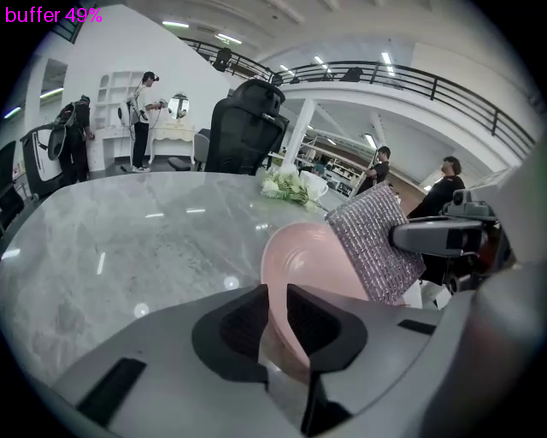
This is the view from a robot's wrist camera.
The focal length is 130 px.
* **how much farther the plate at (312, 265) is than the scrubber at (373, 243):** 8.0 cm
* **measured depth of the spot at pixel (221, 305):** 6.4 cm
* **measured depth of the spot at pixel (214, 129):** 48.0 cm
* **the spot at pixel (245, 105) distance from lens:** 46.7 cm
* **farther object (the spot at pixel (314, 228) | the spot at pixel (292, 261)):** The spot at pixel (314, 228)
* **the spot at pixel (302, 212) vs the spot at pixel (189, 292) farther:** The spot at pixel (302, 212)
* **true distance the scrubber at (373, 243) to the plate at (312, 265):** 10.4 cm
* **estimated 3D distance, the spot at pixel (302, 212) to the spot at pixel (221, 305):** 33.1 cm
